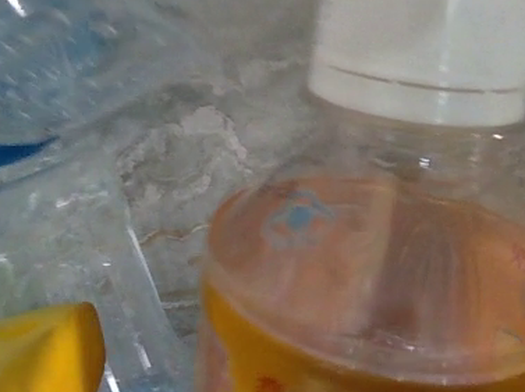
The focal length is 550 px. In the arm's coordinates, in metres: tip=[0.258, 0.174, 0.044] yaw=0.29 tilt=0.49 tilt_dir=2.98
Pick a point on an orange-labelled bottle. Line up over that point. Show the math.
Orange-labelled bottle: pixel (390, 260)
Spot straight below the gripper: (335, 327)
Gap right in the image ≈ 0.012 m
Gap up in the image ≈ 0.017 m
Image right, in the arm's axes = (cos(yaw), sin(yaw)) = (cos(0.29), sin(0.29)) = (0.958, 0.286)
Image up, in the arm's axes = (-sin(yaw), cos(yaw)) = (-0.286, 0.958)
Move = gap right × image right + gap up × image up = 0.012 × (0.958, 0.286) + 0.017 × (-0.286, 0.958) = (0.007, 0.020) m
New position = tip + move = (0.258, 0.174) + (0.007, 0.020) = (0.265, 0.194) m
Distance to move = √(0.007² + 0.020²) = 0.021 m
Lined up before moving (within 0.02 m)? 0.021 ≥ 0.02, so no
